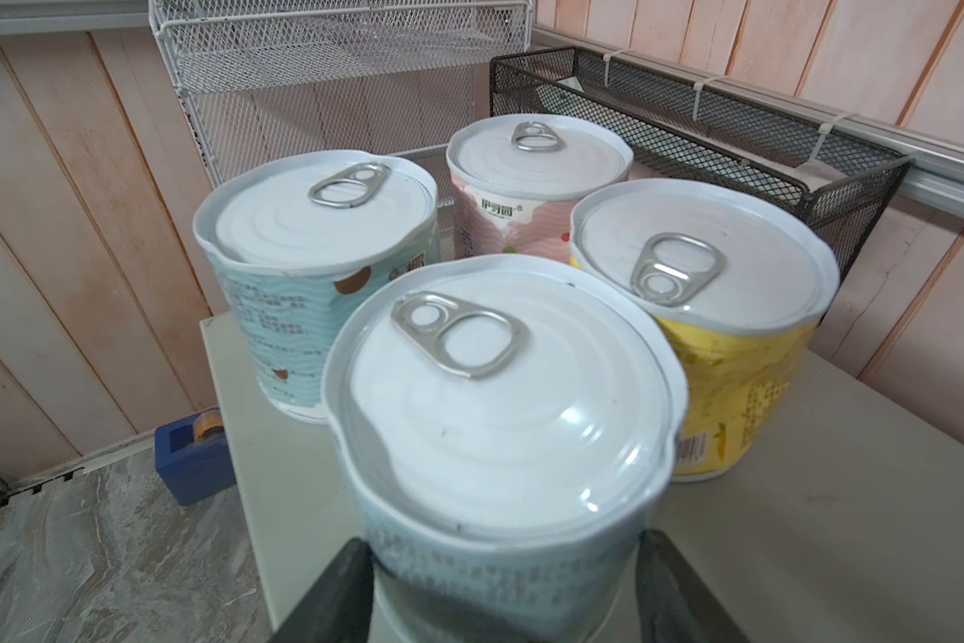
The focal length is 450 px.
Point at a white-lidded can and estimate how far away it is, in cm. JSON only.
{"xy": [507, 381], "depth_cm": 9.2}
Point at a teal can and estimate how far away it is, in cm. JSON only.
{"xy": [313, 229], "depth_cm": 13.9}
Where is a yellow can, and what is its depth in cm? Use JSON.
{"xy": [733, 274], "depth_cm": 12.5}
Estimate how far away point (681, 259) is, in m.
0.130
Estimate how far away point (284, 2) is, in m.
0.440
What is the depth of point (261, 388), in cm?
16.6
